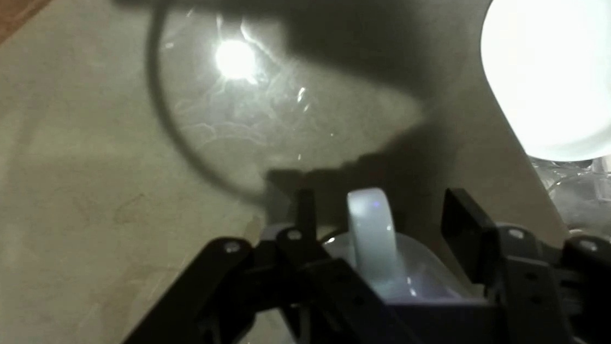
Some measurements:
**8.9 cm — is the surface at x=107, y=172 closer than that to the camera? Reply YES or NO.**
NO.

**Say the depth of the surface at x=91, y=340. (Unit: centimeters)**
21.0 cm.

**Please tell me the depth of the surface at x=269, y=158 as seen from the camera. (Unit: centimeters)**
18.1 cm.

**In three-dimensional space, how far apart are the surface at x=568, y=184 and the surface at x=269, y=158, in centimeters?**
29.2 cm.

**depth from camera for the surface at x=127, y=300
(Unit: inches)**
8.0 in.

